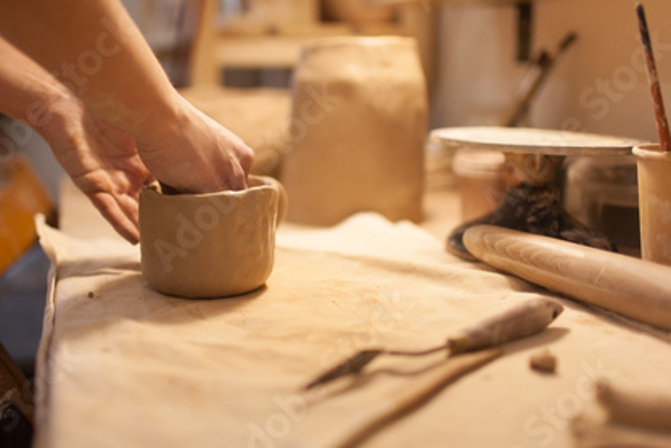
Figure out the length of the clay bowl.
11.1 centimeters.

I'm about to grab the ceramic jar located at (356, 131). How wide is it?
19.4 centimeters.

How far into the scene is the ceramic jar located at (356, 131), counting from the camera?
102.1 centimeters.

